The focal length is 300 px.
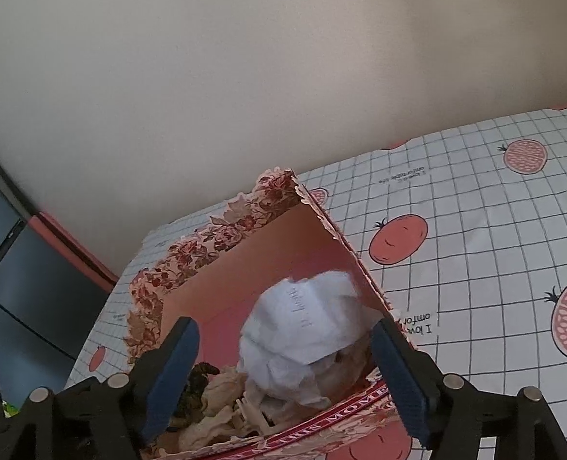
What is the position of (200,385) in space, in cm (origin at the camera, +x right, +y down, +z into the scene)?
(-7.4, 13.7, 23.0)

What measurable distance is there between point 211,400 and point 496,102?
22.07 inches

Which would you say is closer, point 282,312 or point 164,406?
point 164,406

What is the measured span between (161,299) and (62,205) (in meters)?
0.930

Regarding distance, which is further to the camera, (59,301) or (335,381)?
(59,301)

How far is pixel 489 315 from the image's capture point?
194 mm

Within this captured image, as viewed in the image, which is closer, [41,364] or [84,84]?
[84,84]

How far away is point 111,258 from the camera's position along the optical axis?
1092 millimetres

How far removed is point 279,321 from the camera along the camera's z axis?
0.513 ft

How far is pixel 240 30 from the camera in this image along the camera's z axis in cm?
40.5

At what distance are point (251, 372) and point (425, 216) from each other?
0.252 m

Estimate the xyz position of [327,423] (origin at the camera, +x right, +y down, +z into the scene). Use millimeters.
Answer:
(26, 112, 144)

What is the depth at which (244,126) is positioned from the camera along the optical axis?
21.51 inches

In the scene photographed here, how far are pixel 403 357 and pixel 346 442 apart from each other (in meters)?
0.157

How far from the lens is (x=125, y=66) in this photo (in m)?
0.489

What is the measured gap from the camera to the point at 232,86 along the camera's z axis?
48.9 centimetres

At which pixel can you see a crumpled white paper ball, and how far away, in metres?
(306,331), 0.153 metres

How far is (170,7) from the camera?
38.5 cm
